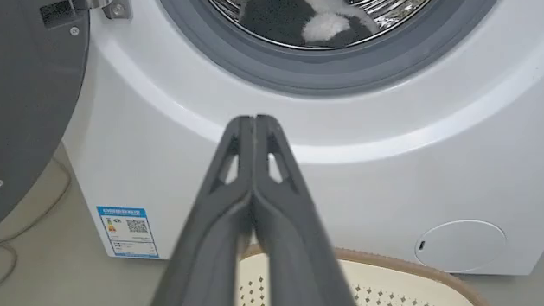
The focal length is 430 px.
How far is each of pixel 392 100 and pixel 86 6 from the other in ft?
1.057

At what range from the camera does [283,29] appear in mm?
547

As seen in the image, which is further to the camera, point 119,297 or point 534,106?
point 119,297

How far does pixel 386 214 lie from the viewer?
1.791 feet

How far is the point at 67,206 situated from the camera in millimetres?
780

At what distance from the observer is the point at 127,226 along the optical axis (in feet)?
1.970

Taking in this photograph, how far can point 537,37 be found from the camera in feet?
1.306

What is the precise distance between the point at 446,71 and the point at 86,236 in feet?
2.036

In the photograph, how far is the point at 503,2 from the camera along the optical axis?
382mm

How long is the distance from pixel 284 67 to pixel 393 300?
299mm

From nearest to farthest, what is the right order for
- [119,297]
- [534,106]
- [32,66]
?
[32,66]
[534,106]
[119,297]

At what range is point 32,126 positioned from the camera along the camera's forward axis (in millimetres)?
375

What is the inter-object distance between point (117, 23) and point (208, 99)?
12.7 centimetres

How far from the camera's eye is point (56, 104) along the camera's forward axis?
0.381 metres

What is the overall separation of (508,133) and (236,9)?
0.368m

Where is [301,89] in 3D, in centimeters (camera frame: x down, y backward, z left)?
(-6.9, -46.0, -3.1)

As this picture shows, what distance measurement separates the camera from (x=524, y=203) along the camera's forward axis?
51.8 centimetres

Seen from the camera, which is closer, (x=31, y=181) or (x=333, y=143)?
(x=31, y=181)

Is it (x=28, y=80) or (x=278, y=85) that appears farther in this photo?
(x=278, y=85)

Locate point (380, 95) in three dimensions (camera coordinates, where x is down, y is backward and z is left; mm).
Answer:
(-62, -455, -116)

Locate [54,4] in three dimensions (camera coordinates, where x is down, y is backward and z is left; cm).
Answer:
(-12.8, -34.7, 19.0)

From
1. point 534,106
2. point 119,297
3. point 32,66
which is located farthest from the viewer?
point 119,297
